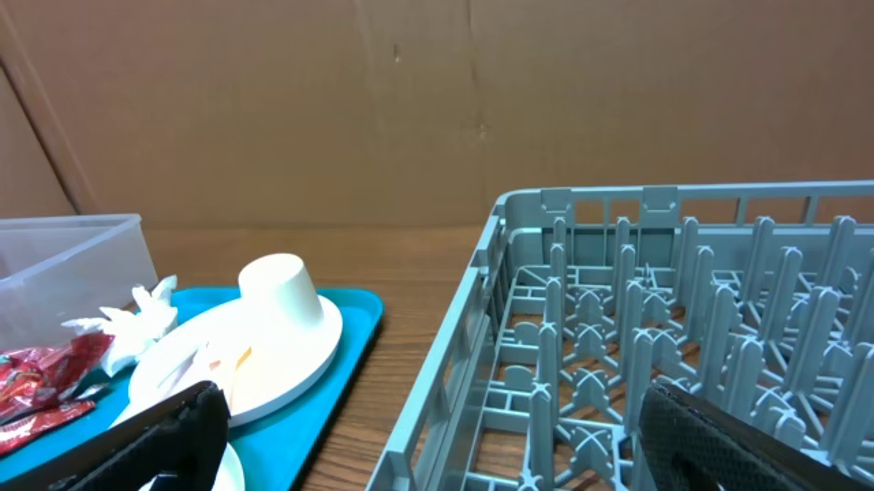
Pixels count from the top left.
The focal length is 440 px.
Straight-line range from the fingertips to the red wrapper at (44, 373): 17.5 in.
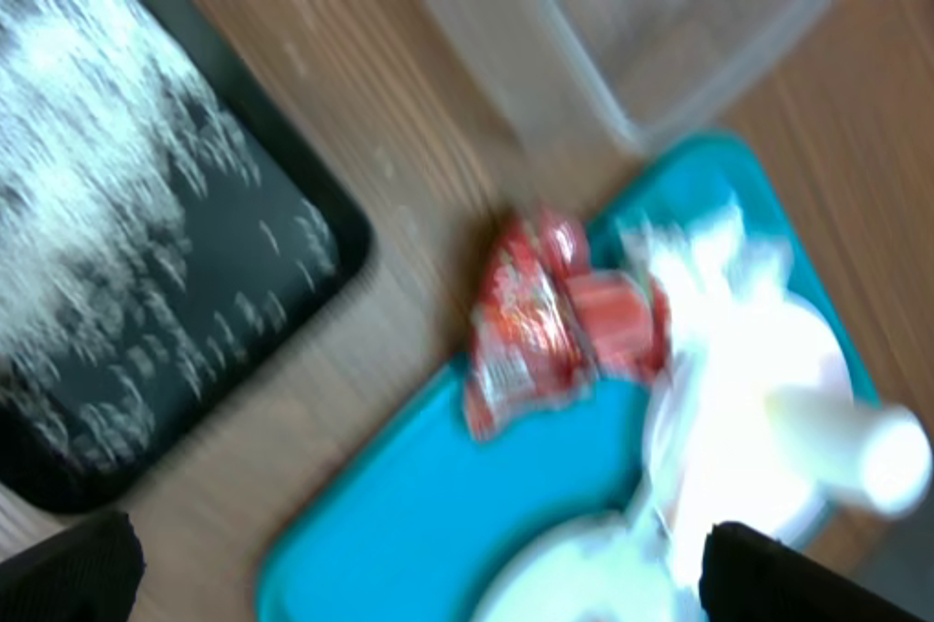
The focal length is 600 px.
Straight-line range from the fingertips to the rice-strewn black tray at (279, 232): 9.0 in.
